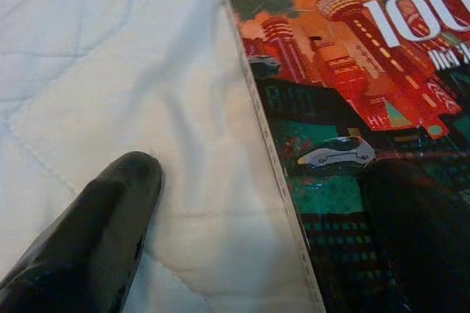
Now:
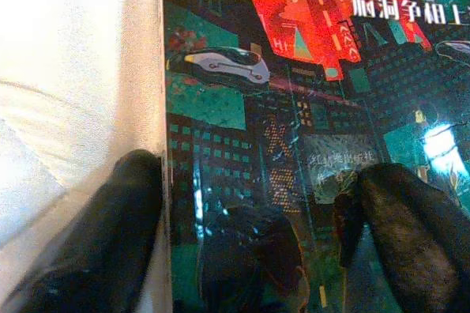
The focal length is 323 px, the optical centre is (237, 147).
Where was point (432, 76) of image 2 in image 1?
out of view
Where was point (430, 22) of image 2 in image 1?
out of view
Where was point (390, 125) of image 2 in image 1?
out of view
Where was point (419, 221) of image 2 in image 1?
on the gripper
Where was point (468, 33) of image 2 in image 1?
out of view
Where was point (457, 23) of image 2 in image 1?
out of view
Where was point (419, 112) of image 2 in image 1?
out of view
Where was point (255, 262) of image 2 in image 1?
out of view
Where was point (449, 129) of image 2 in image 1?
out of view
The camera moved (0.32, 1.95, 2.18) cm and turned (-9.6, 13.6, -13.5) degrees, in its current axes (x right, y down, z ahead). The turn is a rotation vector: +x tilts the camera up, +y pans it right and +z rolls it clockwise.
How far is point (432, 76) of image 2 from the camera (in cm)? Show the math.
Match in image 1: out of view, so can't triangulate
Depth by eye ≈ 11.6 cm
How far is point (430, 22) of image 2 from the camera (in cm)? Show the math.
Match in image 1: out of view, so can't triangulate
Depth by eye ≈ 12.2 cm
